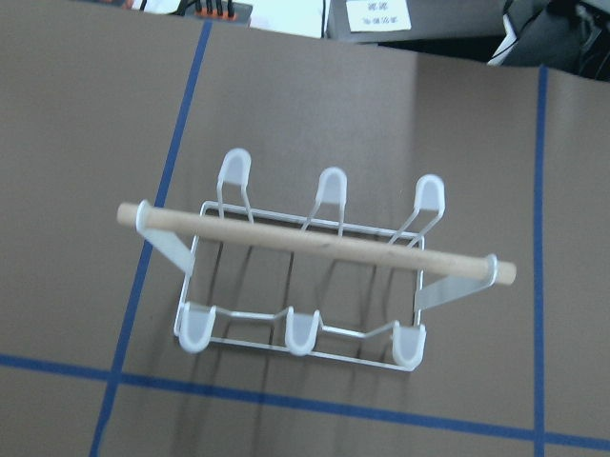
Which has more distance from the camera: the surface at column 336, row 24 or the surface at column 322, row 273?
The surface at column 336, row 24.

How much distance separates the camera from the surface at column 379, row 100 in centimetres?
50.4 centimeters.

Say the depth of the surface at column 553, row 58. [centimetres]
60.5 centimeters.

Is the surface at column 445, row 20 at less than 90 centimeters from the camera? Answer yes or no.
Yes.

What's the length of the vector from the surface at column 445, row 20 to the surface at column 553, row 58 in centimetres?
16.2 centimeters.

How far into the scene is the surface at column 510, row 396, counting from the camera in centimetres?
41.6 centimeters.

depth from camera for the surface at column 216, row 337
[centimetres]
41.9 centimeters.

What is the distance between the surface at column 379, row 100 and the surface at column 216, row 337, measured point to point in centimetres?
31.4 centimeters.

